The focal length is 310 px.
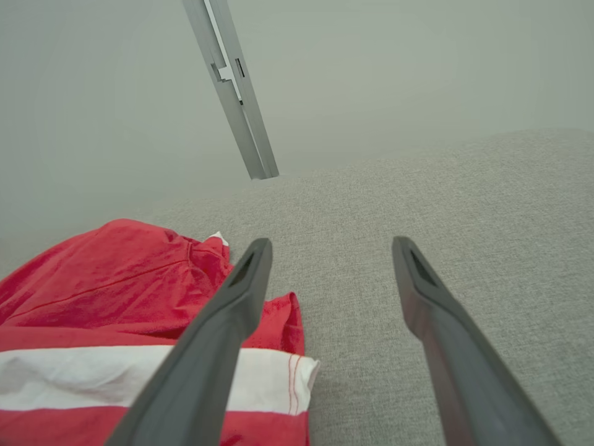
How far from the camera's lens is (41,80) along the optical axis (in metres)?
0.67

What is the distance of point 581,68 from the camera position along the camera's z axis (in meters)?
0.58

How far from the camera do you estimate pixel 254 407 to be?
146 mm

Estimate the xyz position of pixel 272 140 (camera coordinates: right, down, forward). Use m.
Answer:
(-0.056, -0.190, 0.711)

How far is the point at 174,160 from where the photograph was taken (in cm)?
75.9

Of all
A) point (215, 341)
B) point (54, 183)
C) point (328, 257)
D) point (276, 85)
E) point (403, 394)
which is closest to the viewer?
point (215, 341)

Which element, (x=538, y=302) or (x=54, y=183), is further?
(x=54, y=183)

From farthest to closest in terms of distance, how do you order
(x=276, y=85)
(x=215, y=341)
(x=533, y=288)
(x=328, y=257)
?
(x=276, y=85) → (x=328, y=257) → (x=533, y=288) → (x=215, y=341)

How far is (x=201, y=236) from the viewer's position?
33.0cm

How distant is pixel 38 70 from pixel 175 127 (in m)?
0.30

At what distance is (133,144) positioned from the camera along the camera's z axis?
2.429ft

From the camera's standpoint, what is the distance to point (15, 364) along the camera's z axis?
18.5 cm

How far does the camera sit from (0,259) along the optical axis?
1.395 feet

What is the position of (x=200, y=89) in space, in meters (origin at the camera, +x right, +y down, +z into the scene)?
(-0.205, -0.285, 0.663)

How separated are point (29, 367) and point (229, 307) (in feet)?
0.62

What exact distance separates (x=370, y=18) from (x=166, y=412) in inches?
26.73

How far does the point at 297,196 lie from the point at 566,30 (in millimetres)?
668

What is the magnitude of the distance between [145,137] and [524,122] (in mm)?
873

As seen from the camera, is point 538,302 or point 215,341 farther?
point 538,302

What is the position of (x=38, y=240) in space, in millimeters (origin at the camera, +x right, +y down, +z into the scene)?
(-367, 25, 448)

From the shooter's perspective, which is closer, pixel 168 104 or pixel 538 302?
pixel 538 302

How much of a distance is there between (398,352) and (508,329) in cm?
6.7

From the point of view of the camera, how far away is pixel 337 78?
625 mm
